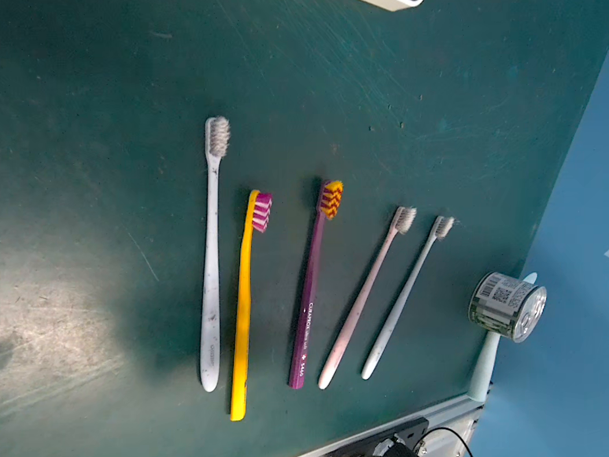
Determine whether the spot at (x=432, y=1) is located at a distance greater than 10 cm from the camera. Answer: Yep
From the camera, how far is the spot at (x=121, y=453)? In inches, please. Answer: Its depth is about 9.9 in.
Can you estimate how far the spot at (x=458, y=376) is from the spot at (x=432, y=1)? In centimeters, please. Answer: roughly 48.0 cm
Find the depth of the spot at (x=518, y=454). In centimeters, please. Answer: Estimated at 66.5 cm.
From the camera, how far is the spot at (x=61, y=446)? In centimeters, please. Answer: 22.1 cm or so.
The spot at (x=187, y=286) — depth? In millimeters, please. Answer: It's about 256 mm away.
